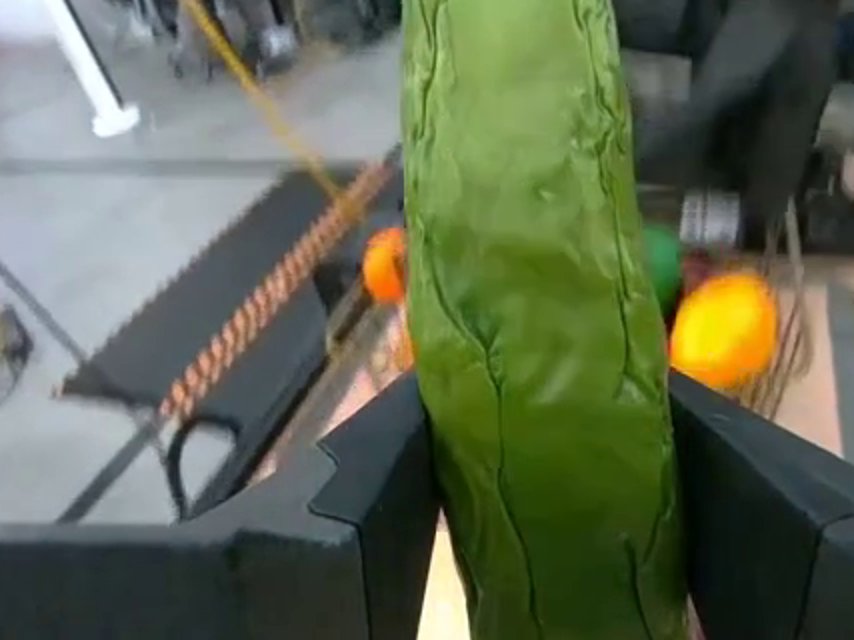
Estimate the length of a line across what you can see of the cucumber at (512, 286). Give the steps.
Real size: about 3.1 cm
Edge pixels: (408, 295), (651, 275)
Apparent size = sqrt((651 - 408)^2 + (295 - 275)^2) = 244 px
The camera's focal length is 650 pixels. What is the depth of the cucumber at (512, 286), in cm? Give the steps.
Depth = focal length * real size / apparent size = 650 * 3.1 / 244 = 8.3 cm
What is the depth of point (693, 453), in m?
0.085
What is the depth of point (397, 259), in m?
0.439
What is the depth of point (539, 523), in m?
0.081
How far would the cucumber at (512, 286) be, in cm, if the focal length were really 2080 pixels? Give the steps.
Depth = focal length * real size / apparent size = 2080 * 3.1 / 244 = 26.4 cm
